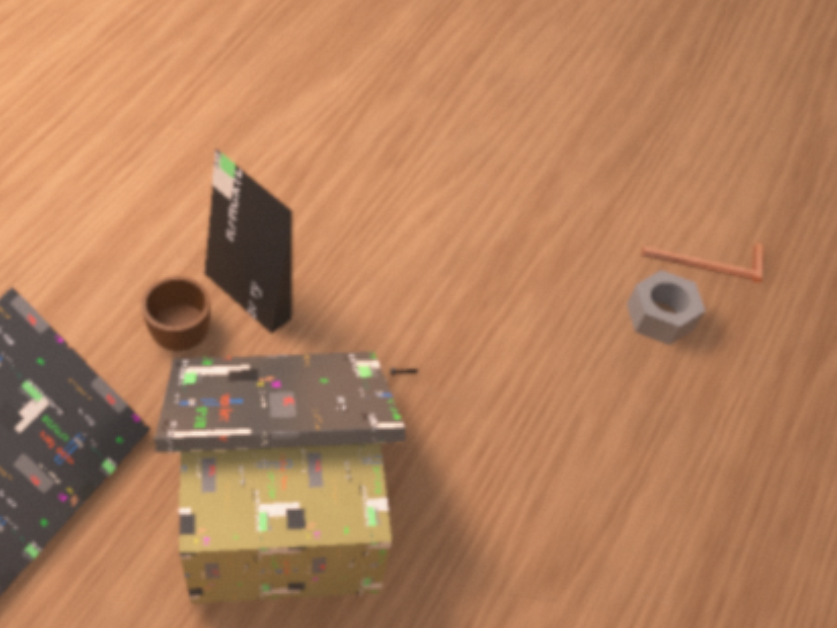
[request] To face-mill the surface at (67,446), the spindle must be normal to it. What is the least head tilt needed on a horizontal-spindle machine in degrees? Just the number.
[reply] 52
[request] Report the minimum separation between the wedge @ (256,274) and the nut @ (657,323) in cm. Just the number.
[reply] 22
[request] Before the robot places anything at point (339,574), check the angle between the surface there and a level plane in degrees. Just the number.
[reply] 90
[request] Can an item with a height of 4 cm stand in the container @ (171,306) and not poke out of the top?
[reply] no
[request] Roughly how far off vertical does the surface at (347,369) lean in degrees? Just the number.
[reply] 52
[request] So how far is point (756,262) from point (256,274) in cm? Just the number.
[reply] 33
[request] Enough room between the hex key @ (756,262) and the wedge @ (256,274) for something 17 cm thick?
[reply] yes
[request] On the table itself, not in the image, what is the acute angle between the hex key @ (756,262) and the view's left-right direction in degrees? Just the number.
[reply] 12
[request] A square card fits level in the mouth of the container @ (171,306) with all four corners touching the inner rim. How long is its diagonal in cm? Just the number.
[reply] 4
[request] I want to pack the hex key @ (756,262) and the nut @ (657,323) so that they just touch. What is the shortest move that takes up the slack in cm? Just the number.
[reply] 3
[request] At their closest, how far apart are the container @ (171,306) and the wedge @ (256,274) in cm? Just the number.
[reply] 2
